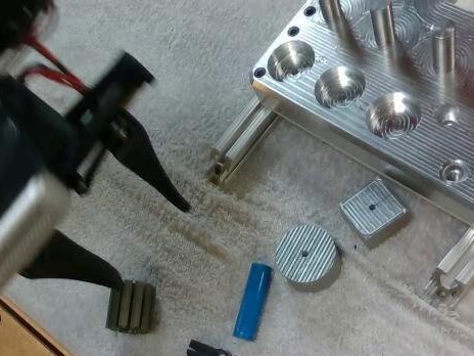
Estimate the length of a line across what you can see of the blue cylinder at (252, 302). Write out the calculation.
True size ~ 6.5 cm
Endpoints: (243, 339), (263, 264)
Size in the image = sqrt((263 - 243)**2 + (339 - 264)**2) = 78 px
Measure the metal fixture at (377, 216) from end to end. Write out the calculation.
True size ~ 4.5 cm
Endpoints: (357, 191), (393, 235)
Size in the image = sqrt((393 - 357)**2 + (235 - 191)**2) = 57 px
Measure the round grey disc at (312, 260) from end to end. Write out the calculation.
True size ~ 5.4 cm
Endpoints: (285, 233), (332, 280)
Size in the image = sqrt((332 - 285)**2 + (280 - 233)**2) = 66 px
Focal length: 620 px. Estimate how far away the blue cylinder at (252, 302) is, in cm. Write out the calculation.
Distance from the camera = focal length * true size / size in the image = 620 * 6.5 / 78 = 51.7 cm
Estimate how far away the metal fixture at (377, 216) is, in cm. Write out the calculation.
Distance from the camera = focal length * true size / size in the image = 620 * 4.5 / 57 = 48.9 cm
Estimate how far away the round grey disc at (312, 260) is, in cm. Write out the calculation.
Distance from the camera = focal length * true size / size in the image = 620 * 5.4 / 66 = 50.7 cm
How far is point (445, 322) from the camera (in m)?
0.47
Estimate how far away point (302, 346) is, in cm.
50.9
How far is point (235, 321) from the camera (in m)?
0.54
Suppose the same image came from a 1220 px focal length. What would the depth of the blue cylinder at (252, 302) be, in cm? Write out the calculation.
Distance from the camera = focal length * true size / size in the image = 1220 * 6.5 / 78 = 101.7 cm
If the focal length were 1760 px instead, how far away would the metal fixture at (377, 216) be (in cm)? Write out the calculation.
Distance from the camera = focal length * true size / size in the image = 1760 * 4.5 / 57 = 138.9 cm
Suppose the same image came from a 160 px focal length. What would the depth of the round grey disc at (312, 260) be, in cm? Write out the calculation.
Distance from the camera = focal length * true size / size in the image = 160 * 5.4 / 66 = 13.1 cm
